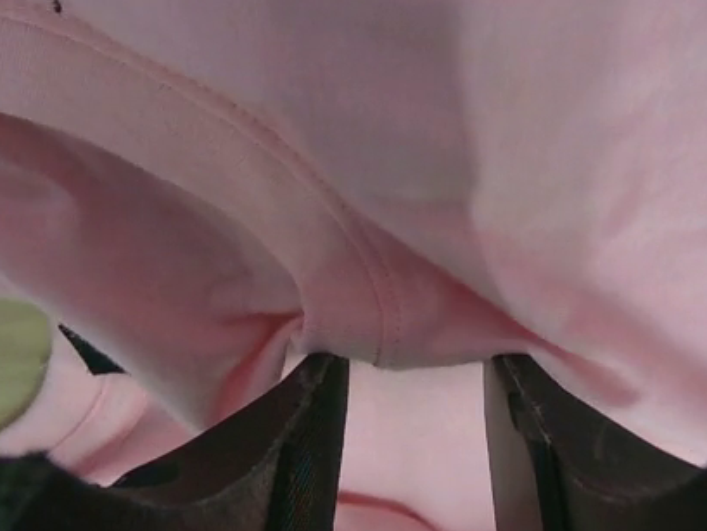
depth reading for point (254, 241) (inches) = 5.8
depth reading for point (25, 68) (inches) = 4.8
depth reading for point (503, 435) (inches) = 4.2
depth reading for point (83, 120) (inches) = 5.0
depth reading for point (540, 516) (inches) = 3.0
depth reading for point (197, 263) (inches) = 6.0
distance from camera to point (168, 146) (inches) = 5.1
